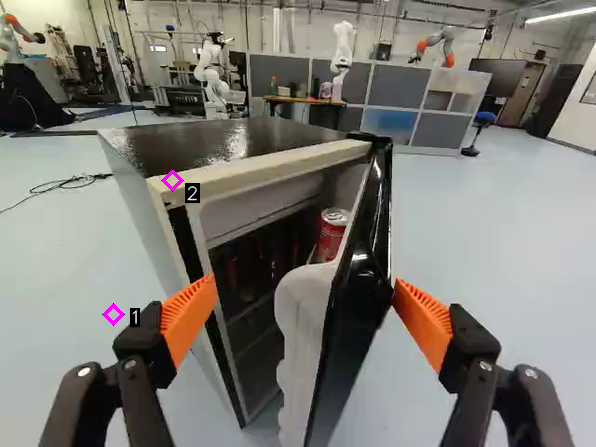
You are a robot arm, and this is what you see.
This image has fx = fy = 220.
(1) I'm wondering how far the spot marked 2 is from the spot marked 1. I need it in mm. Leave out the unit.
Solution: 1032
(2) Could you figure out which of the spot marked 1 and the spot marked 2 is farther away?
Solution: spot marked 1
